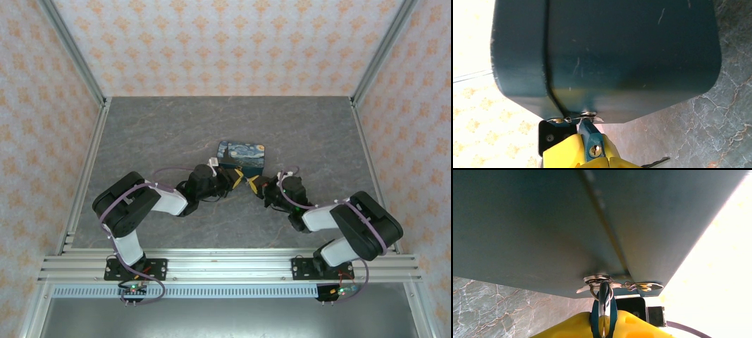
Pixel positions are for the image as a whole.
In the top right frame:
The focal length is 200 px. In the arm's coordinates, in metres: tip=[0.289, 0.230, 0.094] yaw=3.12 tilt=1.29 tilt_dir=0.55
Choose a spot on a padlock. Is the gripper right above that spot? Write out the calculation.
Padlock: at (591, 140)
Going straight down, the gripper lands at: (746, 117)
Error right in the image: about -0.022 m
Error up in the image: about -0.015 m
Image right, in the arm's axes = (cos(yaw), sin(yaw)) = (cos(3.12), sin(3.12)) = (-1.000, 0.022)
Image up, in the arm's axes = (-sin(yaw), cos(yaw)) = (-0.022, -1.000)
Move = error right * image right + error up * image up = -0.022 * (-1.000, 0.022) + (-0.015) * (-0.022, -1.000) = (0.022, 0.015) m
Goal = tip + move = (0.289, 0.230) + (0.022, 0.015) = (0.311, 0.245) m
Length of the move = sqrt(0.022^2 + 0.015^2) = 0.027 m
Lined up (within 0.02 m)? 0.027 >= 0.02, so no
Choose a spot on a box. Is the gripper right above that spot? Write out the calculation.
Box: at (623, 39)
Going straight down, the gripper lands at: (746, 117)
Error right in the image: about -0.026 m
Error up in the image: about 0.052 m
Image right, in the arm's axes = (cos(yaw), sin(yaw)) = (cos(3.12), sin(3.12)) = (-1.000, 0.022)
Image up, in the arm's axes = (-sin(yaw), cos(yaw)) = (-0.022, -1.000)
Move = error right * image right + error up * image up = -0.026 * (-1.000, 0.022) + 0.052 * (-0.022, -1.000) = (0.025, -0.053) m
Goal = tip + move = (0.289, 0.230) + (0.025, -0.053) = (0.314, 0.177) m
Length of the move = sqrt(0.025^2 + (-0.053)^2) = 0.059 m
Lined up (within 0.02 m)? 0.059 >= 0.02, so no
